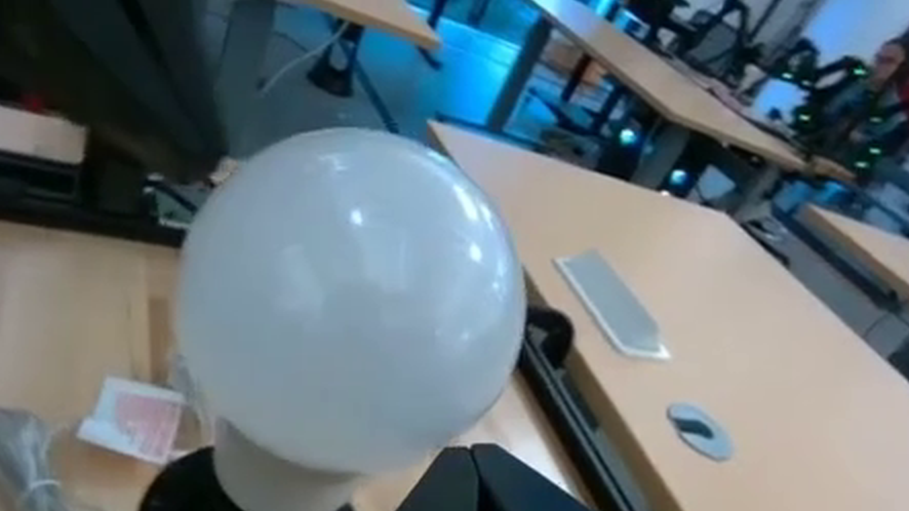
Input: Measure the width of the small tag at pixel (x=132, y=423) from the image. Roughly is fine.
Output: 5 centimetres
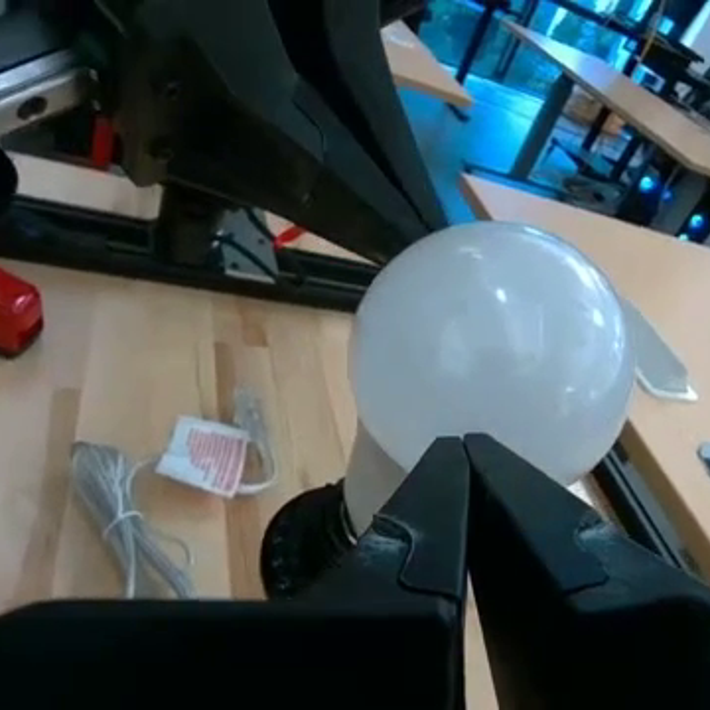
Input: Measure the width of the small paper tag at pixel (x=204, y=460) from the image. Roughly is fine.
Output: 5 centimetres
